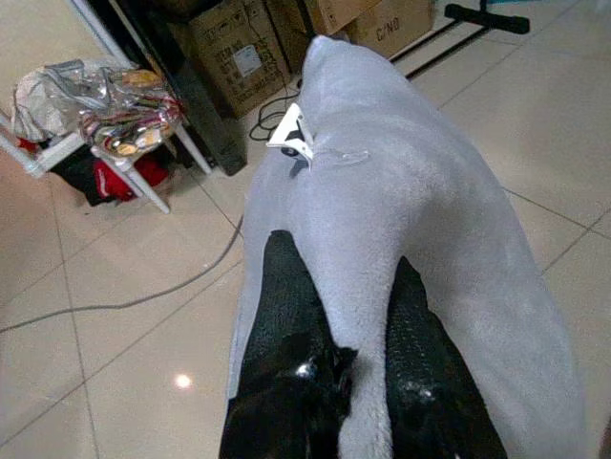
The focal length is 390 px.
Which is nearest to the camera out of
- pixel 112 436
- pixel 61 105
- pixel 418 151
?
pixel 418 151

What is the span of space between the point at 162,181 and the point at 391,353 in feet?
4.84

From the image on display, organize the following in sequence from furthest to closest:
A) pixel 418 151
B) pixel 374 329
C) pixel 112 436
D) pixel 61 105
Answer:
pixel 61 105
pixel 112 436
pixel 418 151
pixel 374 329

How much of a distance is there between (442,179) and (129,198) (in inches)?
58.97

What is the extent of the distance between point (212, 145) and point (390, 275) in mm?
1224

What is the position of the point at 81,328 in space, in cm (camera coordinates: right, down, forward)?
(-65.4, 29.6, 112.2)

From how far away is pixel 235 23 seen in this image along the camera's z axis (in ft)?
4.31

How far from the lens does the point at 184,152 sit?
1.41 metres

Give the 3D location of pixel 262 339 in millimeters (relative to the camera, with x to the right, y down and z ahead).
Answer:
(-7, 18, 61)

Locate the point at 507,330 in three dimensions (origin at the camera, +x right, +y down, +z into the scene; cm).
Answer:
(5.9, 3.1, 11.4)

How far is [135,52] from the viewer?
1.39 metres

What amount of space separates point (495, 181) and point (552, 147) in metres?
0.95

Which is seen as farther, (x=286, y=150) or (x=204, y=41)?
(x=204, y=41)

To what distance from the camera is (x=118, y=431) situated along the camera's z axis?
2.924 ft

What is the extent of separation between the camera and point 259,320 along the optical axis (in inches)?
2.53

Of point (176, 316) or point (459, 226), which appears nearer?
point (459, 226)

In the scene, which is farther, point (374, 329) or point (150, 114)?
point (150, 114)

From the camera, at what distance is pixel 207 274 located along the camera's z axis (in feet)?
3.51

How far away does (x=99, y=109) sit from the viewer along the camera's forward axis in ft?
3.41

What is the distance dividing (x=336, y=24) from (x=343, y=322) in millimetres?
1332

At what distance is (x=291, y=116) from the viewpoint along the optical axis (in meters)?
0.12

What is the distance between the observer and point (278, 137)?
109 mm

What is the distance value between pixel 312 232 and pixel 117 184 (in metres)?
1.46
